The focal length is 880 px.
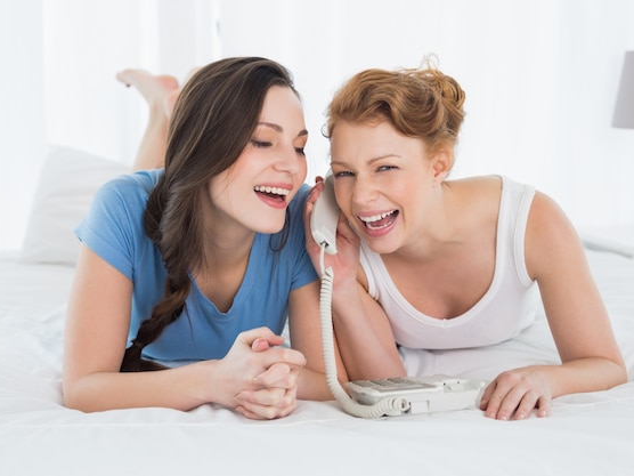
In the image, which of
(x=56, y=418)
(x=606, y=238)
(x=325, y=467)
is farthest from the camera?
(x=606, y=238)

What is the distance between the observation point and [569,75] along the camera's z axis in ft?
12.8

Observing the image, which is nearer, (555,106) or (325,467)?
(325,467)

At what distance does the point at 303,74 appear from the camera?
145 inches

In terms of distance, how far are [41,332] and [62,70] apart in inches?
74.4

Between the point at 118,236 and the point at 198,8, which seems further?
the point at 198,8

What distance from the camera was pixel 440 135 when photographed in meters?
1.65

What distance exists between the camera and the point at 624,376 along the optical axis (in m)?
1.62

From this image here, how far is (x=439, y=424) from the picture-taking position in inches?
49.7

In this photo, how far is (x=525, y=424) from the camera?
129 cm

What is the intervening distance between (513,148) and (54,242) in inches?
82.6

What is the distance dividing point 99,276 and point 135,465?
0.53 m

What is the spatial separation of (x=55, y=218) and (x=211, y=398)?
1.60 meters

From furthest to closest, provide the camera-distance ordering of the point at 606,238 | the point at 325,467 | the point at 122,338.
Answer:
1. the point at 606,238
2. the point at 122,338
3. the point at 325,467

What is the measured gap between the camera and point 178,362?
189 cm

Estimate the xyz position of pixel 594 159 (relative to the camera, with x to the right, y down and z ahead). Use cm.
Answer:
(126, -36, 399)

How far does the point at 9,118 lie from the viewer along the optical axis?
368 centimetres

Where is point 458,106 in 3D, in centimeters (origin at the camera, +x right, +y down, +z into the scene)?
(27, -25, 170)

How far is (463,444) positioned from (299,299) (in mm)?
642

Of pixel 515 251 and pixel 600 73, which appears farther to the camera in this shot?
pixel 600 73

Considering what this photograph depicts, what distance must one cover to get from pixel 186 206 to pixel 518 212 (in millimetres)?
652

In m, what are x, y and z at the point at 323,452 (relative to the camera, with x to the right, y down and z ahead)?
(0.01, 0.28, 1.15)

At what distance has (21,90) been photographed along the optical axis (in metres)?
3.66
